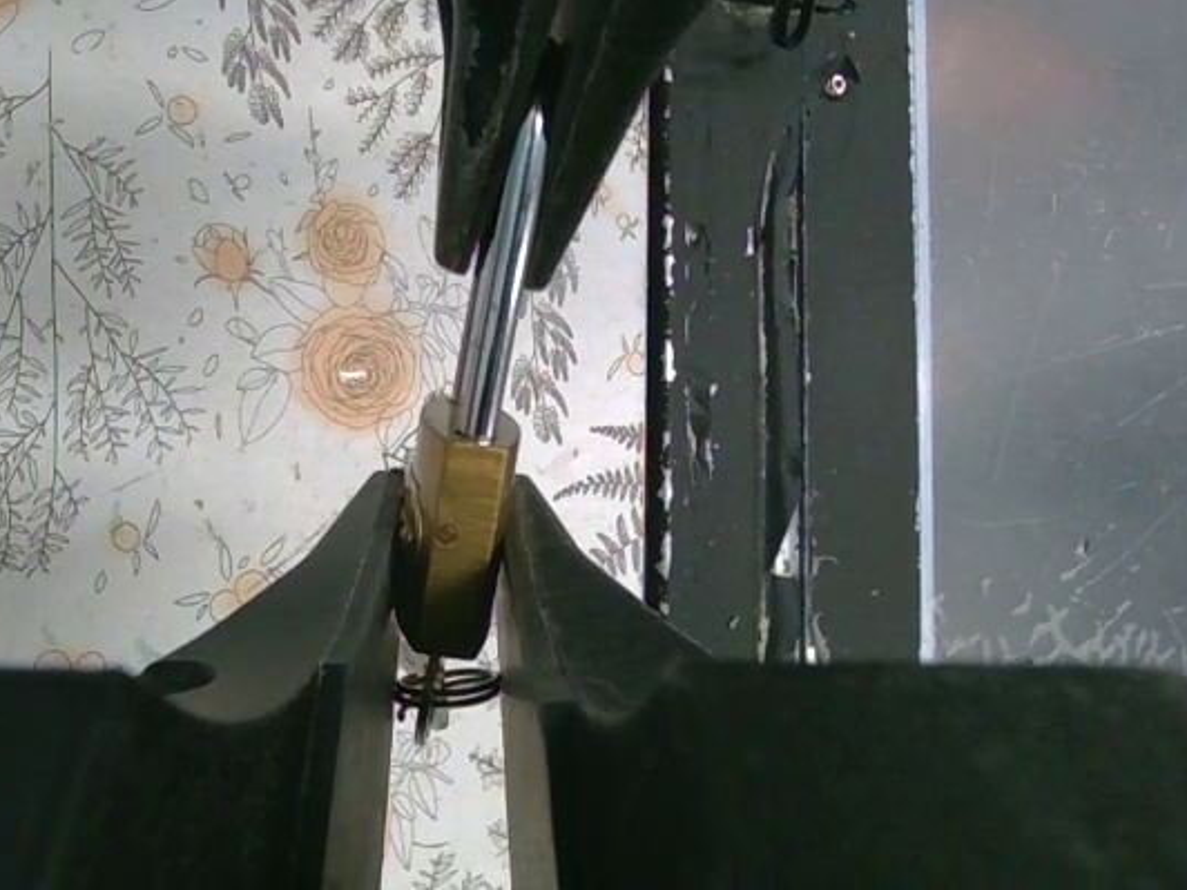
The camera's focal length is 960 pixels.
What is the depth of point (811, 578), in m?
0.368
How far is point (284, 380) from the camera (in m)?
0.305
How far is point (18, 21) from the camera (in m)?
0.284
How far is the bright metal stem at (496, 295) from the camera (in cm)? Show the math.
True span ≈ 3.8 cm
Opposite edges: (470, 438), (531, 110)
Span in the image = √((531 - 470)² + (438 - 110)²) = 334 px
Depth = focal length · true span / span in the image = 960 · 3.8 / 334 = 10.9 cm
